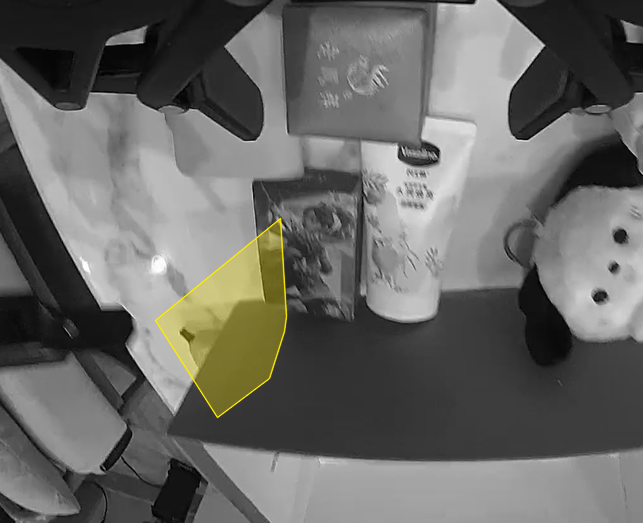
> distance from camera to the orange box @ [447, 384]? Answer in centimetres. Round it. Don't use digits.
Twenty-three centimetres.
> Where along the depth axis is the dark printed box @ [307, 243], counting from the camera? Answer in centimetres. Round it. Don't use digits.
Twenty-six centimetres.
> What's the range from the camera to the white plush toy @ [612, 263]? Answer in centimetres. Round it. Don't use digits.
Eighteen centimetres.
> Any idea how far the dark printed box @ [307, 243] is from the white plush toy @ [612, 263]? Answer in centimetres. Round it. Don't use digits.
Fifteen centimetres.
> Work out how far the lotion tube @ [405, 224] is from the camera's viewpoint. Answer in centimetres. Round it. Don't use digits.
Twenty-four centimetres.
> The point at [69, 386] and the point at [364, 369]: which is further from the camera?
The point at [69, 386].
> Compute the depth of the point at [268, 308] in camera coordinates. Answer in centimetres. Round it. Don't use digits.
Thirty-three centimetres.
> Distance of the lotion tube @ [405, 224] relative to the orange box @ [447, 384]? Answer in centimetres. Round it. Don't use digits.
Eight centimetres.
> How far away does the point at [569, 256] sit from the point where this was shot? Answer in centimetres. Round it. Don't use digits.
Twenty centimetres.
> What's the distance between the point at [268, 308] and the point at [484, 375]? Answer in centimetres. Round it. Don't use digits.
Sixteen centimetres.
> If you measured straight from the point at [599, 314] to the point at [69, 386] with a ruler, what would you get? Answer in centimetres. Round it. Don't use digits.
Seventy-seven centimetres.
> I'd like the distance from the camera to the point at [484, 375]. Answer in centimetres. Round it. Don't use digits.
Twenty-three centimetres.
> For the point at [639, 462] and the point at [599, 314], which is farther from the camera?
The point at [639, 462].
